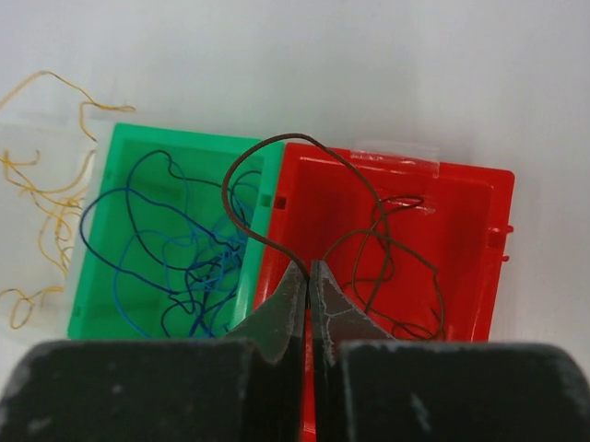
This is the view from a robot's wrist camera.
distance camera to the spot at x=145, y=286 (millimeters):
287
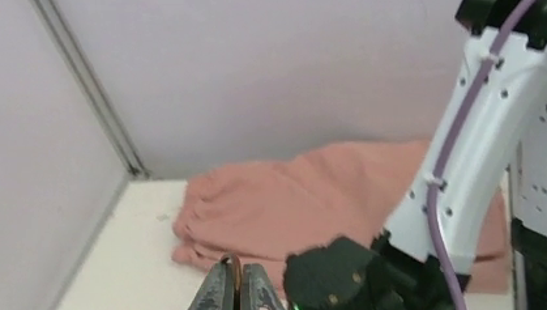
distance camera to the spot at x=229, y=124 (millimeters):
1077
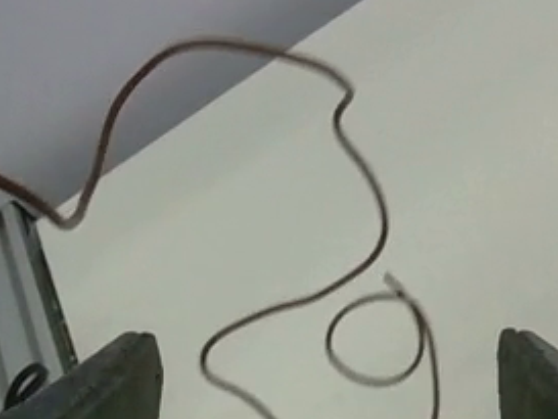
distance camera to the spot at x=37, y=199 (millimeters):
729
